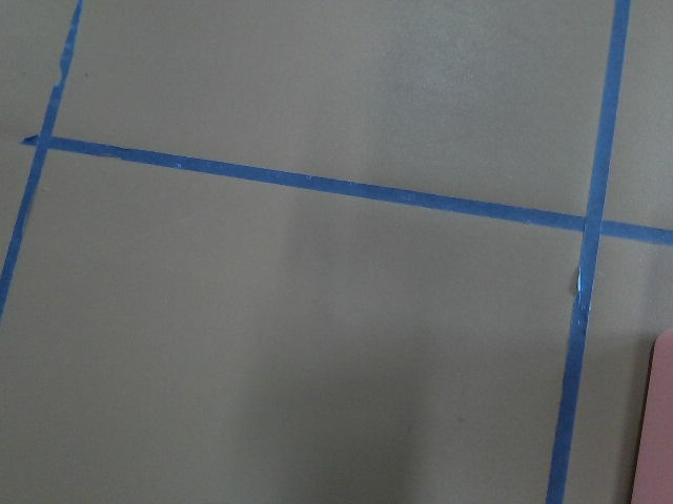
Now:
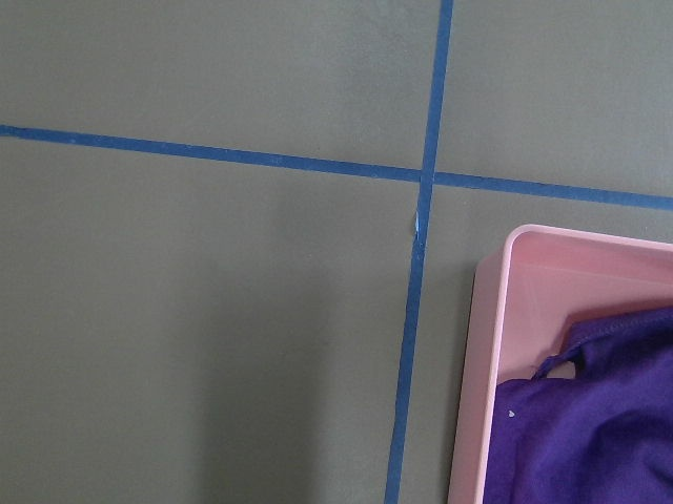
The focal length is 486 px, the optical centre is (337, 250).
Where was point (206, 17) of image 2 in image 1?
[334, 32]
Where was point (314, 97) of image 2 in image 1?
[457, 125]
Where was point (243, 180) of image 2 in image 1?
[369, 218]
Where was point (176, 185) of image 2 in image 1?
[291, 220]
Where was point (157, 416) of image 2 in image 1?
[256, 489]
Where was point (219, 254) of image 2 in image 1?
[337, 303]
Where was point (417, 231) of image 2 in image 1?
[580, 291]
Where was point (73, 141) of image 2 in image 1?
[179, 165]
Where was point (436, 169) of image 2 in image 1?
[605, 217]
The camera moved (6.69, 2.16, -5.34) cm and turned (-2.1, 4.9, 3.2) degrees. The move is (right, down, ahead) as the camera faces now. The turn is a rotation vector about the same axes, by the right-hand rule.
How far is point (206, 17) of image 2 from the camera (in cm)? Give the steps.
In image 1: (334, 32)
Lens distortion: small
With the camera's turn undone = (334, 32) rotated by (2.1, -4.9, -3.2) degrees = (279, 11)
Shift in x = 279 - 206 = 73 px
Pixels from centre = 279 - 337 = -58 px
Depth = (focal length * move right - pixels from centre * move ahead) / shift = (486 * 6.69 - (-58) * (-5.34)) / 73 = (3251.34 - 309.72) / 73 = 2941.62 / 73 = 40.3 cm
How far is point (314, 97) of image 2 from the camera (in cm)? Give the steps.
In image 1: (457, 125)
Lens distortion: small
With the camera's turn undone = (457, 125) rotated by (2.1, -4.9, -3.2) degrees = (407, 103)
Shift in x = 407 - 314 = 93 px
Pixels from centre = 407 - 337 = 70 px
Depth = (focal length * move right - pixels from centre * move ahead) / shift = (486 * 6.69 - 70 * (-5.34)) / 93 = (3251.34 - (-373.8)) / 93 = 3625.14 / 93 = 39.0 cm
